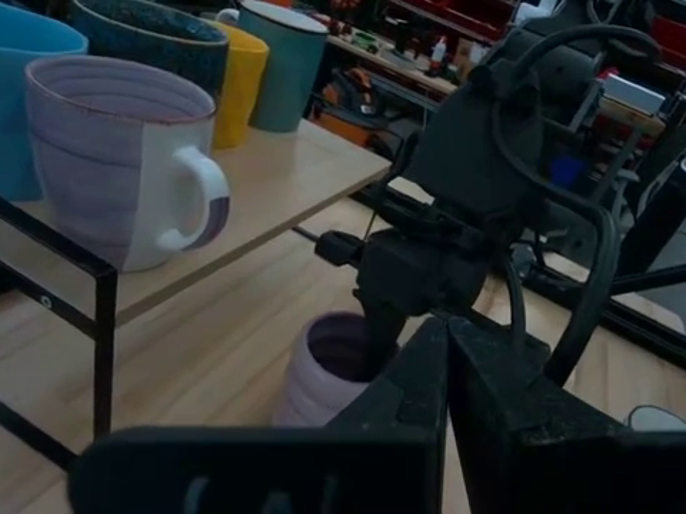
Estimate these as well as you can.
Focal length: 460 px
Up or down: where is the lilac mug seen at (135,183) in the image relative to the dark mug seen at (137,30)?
down
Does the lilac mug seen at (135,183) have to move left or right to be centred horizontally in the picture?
right
